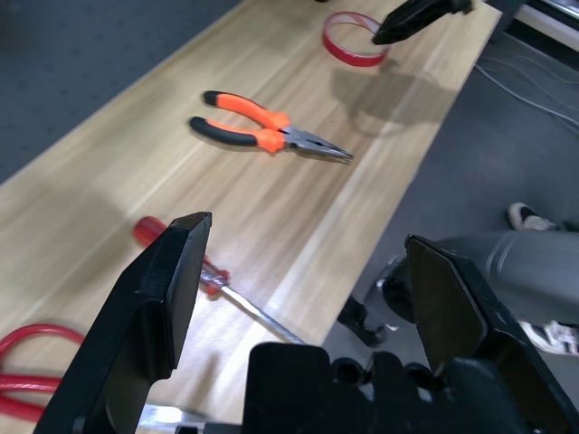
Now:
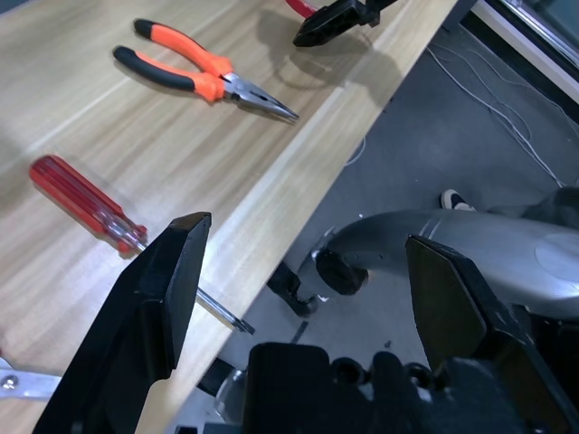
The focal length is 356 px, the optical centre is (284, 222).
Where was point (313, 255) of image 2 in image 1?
[378, 284]
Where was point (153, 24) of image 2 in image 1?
[218, 94]
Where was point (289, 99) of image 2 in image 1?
[342, 141]
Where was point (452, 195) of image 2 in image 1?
[521, 209]
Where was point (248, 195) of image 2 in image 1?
[314, 234]
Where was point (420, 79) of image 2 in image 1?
[469, 94]
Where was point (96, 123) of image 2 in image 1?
[179, 184]
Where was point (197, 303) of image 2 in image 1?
[278, 337]
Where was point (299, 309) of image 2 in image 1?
[368, 339]
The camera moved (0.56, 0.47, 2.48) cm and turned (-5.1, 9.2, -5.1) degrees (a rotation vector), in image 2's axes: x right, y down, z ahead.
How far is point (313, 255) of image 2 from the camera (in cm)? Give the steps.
Same point in image 1: (378, 284)
Lens distortion: small
With the camera's turn undone = (378, 284) rotated by (5.1, -9.2, 5.1) degrees = (314, 256)
Shift in x = 314 - 313 = 1 px, too small to triangulate
Depth by eye ≈ 69.7 cm
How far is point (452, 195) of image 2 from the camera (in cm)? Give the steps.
Same point in image 1: (521, 209)
Lens distortion: small
With the camera's turn undone = (521, 209) rotated by (5.1, -9.2, 5.1) degrees = (448, 197)
Shift in x = 448 - 452 = -4 px, too small to triangulate
Depth by eye ≈ 116.0 cm
